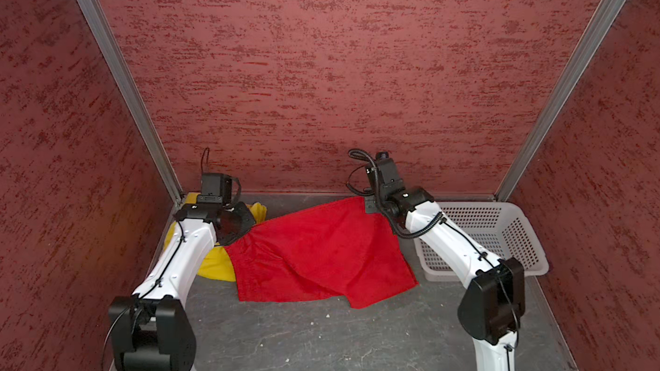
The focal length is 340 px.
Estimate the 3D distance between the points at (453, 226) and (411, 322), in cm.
41.8
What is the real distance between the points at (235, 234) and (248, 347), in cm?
30.4
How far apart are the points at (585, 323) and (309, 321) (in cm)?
71.9
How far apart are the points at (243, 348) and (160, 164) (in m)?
0.693
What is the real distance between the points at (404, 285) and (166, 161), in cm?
87.8
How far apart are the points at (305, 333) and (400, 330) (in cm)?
25.6
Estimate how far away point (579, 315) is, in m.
0.905
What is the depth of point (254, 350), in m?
0.876
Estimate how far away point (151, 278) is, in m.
0.500
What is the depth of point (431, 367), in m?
0.860
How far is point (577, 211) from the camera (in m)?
0.917
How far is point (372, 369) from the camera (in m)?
0.851
